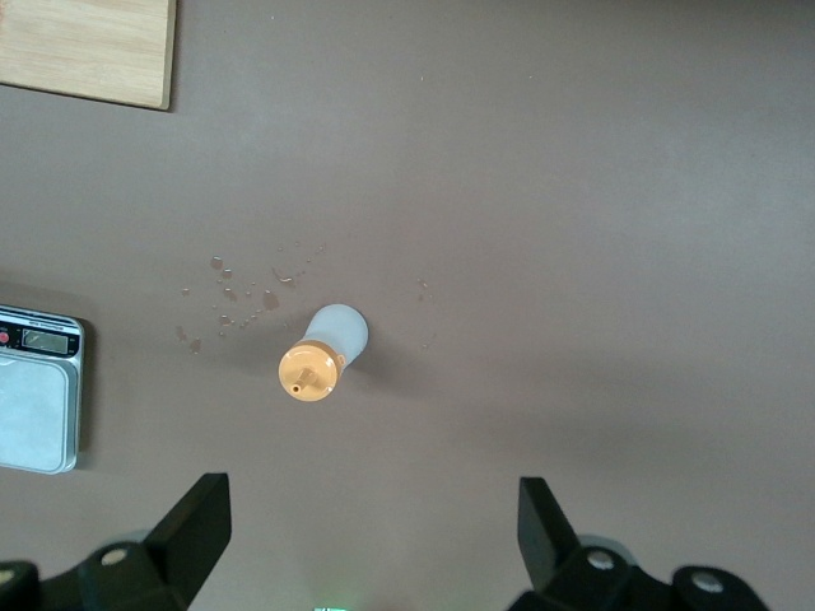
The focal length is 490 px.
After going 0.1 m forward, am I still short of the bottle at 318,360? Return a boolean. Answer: true
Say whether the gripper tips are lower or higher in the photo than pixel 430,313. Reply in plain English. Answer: In the photo, the gripper tips appear lower than pixel 430,313.
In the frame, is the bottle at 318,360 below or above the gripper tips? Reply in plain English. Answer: In the frame, the bottle at 318,360 is above the gripper tips.
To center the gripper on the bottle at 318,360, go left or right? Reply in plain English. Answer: I'm going with left.
